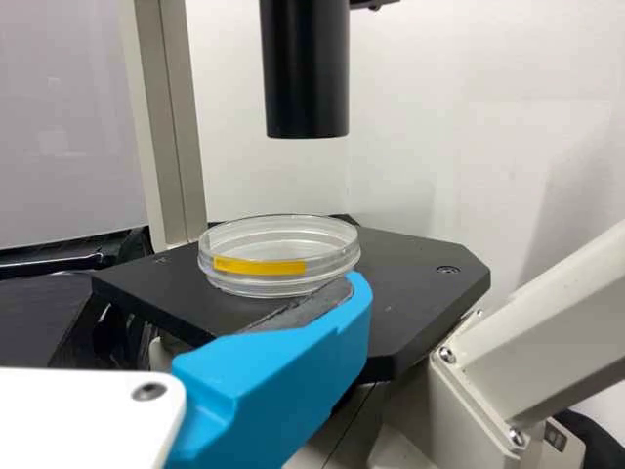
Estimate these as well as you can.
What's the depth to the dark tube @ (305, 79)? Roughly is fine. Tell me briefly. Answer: 21 cm from the camera.
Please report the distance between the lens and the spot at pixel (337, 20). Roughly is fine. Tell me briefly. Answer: Roughly 21 cm.
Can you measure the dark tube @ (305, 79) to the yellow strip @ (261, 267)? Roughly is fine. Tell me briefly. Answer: About 9 cm, straight-line.
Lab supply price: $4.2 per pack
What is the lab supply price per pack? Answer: $4.2 per pack
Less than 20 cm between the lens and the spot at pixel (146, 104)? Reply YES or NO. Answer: NO
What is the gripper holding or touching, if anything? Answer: A clear, shallow round dish
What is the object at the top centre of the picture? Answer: It is a black cylindrical tube pointing downwards.
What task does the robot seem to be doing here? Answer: It seems to be placing a clear, round dish on a black platform or picking it up from there.
